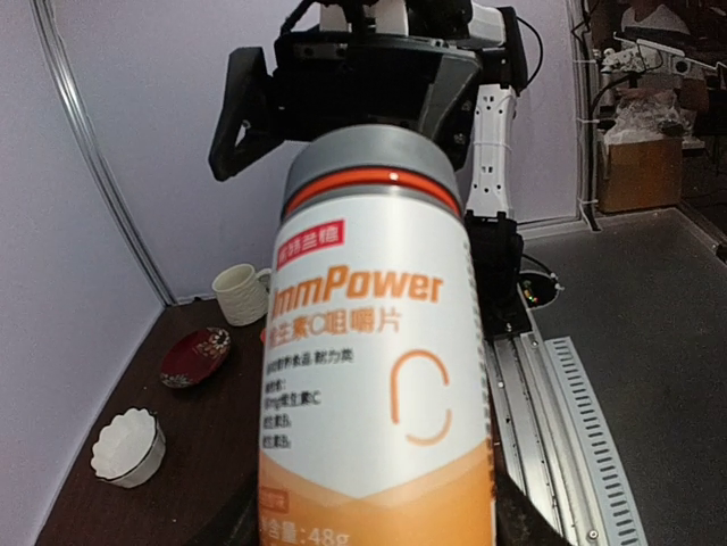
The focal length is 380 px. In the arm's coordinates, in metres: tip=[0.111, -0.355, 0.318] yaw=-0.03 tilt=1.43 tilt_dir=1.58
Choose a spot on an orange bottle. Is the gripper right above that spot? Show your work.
Orange bottle: at (376, 375)
Spot straight below the gripper: (377, 483)
Gap right in the image ≈ 0.011 m
Gap up in the image ≈ -0.005 m (as if seen from straight overhead; perspective puts the point's pixel above the landing spot)
Image right, in the arm's axes = (cos(yaw), sin(yaw)) = (cos(-0.03), sin(-0.03)) = (1.000, -0.030)
Image up, in the arm's axes = (-sin(yaw), cos(yaw)) = (0.030, 1.000)
Move = gap right × image right + gap up × image up = 0.011 × (1.000, -0.030) + (-0.005) × (0.030, 1.000) = (0.011, -0.005) m
New position = tip + move = (0.111, -0.355) + (0.011, -0.005) = (0.122, -0.360) m
Distance to move = √(0.011² + (-0.005)²) = 0.012 m
Lined up (within 0.02 m)? 0.012 < 0.02, so yes
